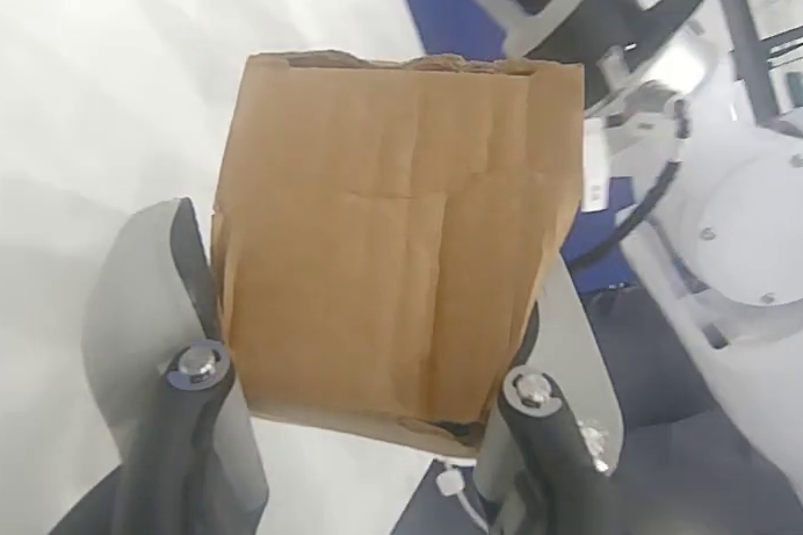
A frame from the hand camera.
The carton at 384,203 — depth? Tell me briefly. Around 11 centimetres.
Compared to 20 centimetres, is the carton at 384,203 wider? no
